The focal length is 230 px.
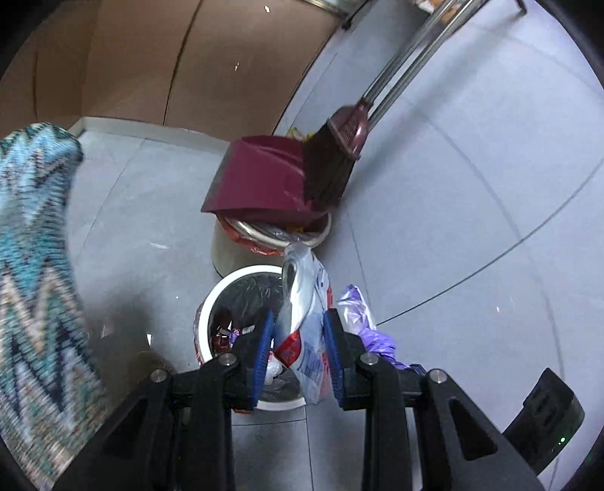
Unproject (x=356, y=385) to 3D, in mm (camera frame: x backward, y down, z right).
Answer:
(-68, 44, 19)

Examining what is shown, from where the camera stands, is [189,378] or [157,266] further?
[157,266]

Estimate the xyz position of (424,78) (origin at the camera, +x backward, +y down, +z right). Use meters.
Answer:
(-0.343, -0.387, 0.277)

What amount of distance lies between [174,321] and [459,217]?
0.647 m

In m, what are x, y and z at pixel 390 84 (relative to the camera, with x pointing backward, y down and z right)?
(-0.305, -0.300, 0.161)

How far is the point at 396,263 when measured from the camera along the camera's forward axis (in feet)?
1.275

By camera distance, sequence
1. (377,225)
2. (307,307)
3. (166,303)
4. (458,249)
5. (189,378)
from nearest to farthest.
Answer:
1. (189,378)
2. (307,307)
3. (458,249)
4. (377,225)
5. (166,303)

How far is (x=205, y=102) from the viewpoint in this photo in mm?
677

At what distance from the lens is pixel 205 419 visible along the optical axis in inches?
1.87

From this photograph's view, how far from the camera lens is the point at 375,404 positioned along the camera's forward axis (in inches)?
2.13

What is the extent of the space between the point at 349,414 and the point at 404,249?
14.29 inches

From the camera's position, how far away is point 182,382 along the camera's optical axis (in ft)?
0.213

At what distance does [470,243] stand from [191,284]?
639 mm

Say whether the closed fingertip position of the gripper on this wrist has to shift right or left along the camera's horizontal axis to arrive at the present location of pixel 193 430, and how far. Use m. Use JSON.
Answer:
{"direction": "left", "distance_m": 0.028}

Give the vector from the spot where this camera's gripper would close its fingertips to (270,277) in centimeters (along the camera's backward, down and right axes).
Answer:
(-28.6, 0.6, -5.2)

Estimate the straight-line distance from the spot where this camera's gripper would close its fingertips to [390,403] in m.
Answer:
0.082

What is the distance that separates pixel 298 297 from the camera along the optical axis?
10.8 cm

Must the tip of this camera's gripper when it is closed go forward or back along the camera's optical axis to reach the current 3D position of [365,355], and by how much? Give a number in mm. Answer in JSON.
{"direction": "back", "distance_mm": 53}

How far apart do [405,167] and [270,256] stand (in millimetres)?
319

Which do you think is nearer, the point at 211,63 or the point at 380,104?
the point at 380,104

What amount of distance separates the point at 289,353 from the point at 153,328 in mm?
538

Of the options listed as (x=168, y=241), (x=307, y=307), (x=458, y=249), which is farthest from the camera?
(x=168, y=241)

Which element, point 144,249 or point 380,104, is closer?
point 380,104

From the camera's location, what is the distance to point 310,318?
0.363ft

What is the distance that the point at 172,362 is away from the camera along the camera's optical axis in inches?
18.19

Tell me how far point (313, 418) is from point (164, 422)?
60.8 cm

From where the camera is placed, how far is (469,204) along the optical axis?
0.266m
